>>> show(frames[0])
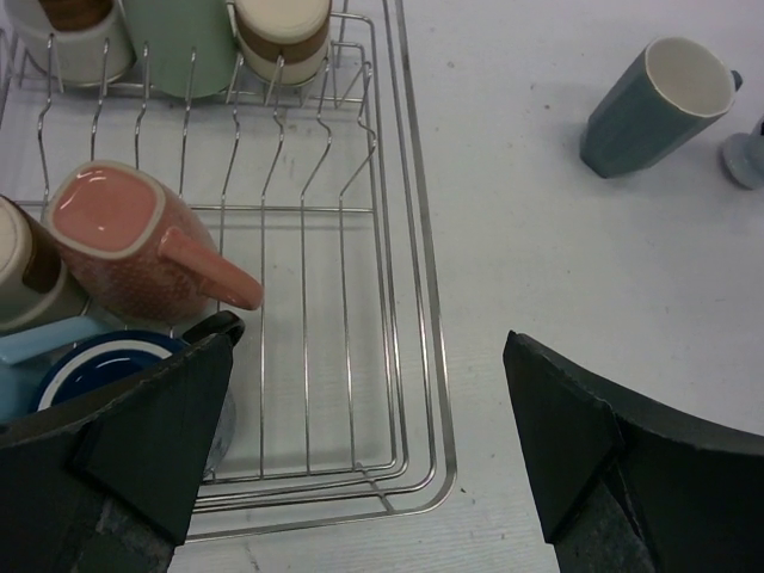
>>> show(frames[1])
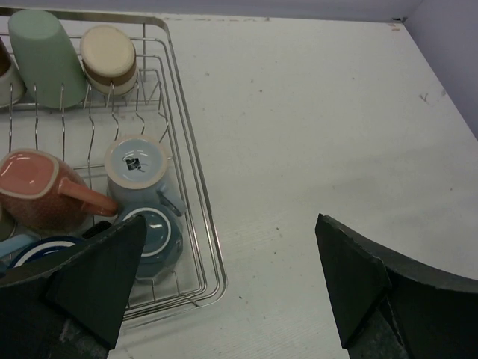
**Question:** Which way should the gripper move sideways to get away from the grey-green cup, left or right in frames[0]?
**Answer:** left

